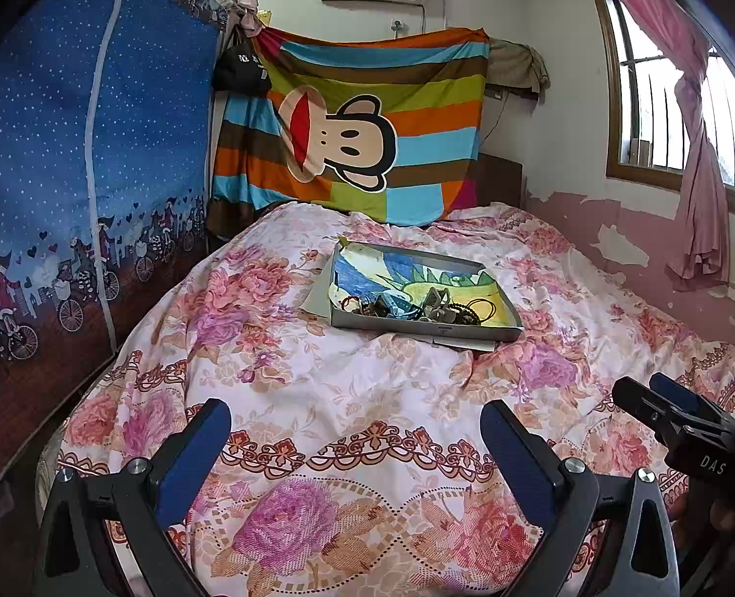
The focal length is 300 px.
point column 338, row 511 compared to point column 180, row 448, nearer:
point column 180, row 448
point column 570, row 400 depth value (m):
0.345
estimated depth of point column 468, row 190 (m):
1.597
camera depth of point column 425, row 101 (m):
1.545
